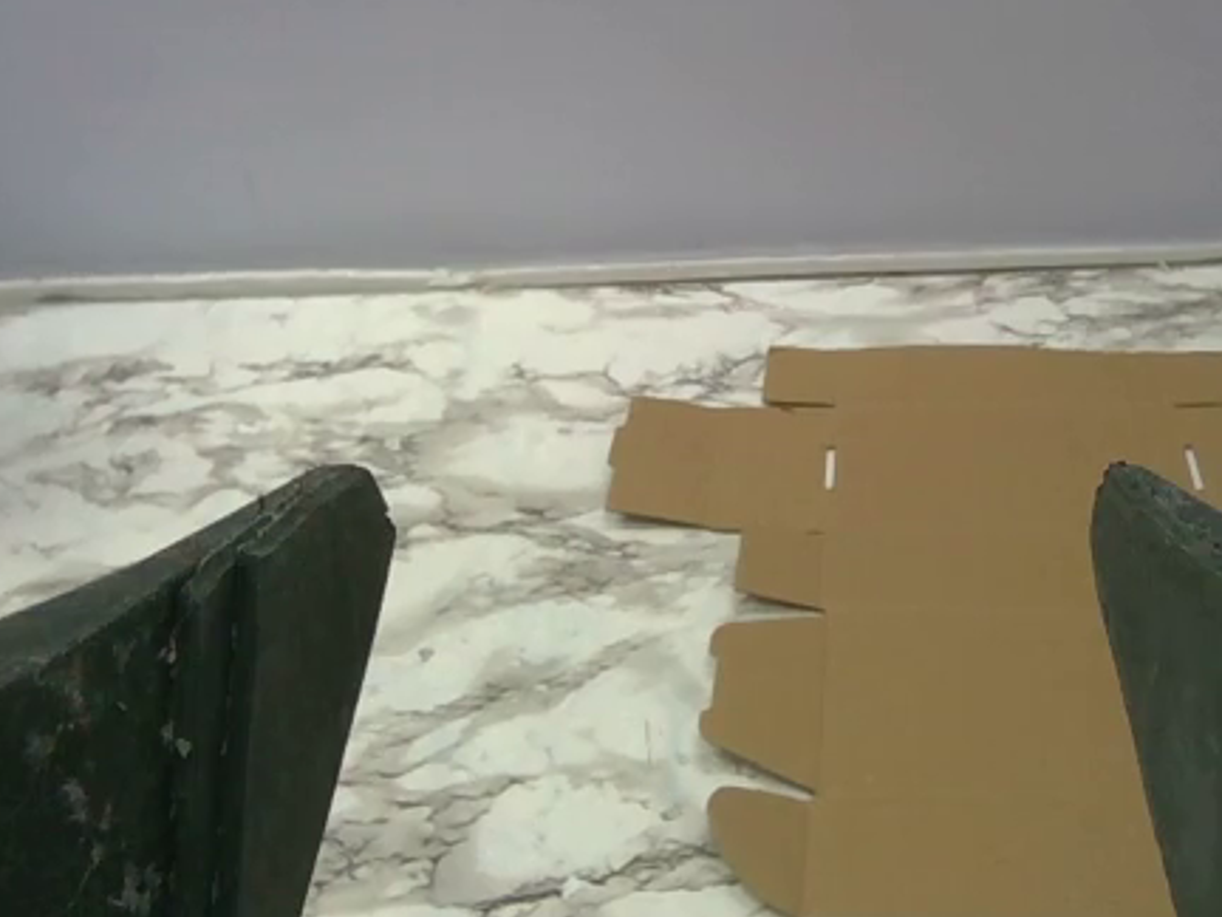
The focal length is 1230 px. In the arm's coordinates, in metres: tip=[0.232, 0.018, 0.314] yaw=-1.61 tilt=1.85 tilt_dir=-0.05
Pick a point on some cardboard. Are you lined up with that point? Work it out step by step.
Cardboard: at (923, 703)
Spot straight below the gripper: below the image
Gap right in the image ≈ 0.045 m
Gap up in the image ≈ 0.212 m
Image right, in the arm's axes = (cos(yaw), sin(yaw)) = (cos(-1.61), sin(-1.61)) = (-0.039, -0.999)
Image up, in the arm's axes = (-sin(yaw), cos(yaw)) = (0.999, -0.039)
Move = gap right × image right + gap up × image up = 0.045 × (-0.039, -0.999) + 0.212 × (0.999, -0.039) = (0.210, -0.053) m
Target = tip + move = (0.232, 0.018) + (0.210, -0.053) = (0.442, -0.035) m
Distance to move = √(0.210² + (-0.053)²) = 0.217 m
Lined up (within 0.02 m)? 0.217 ≥ 0.02, so no
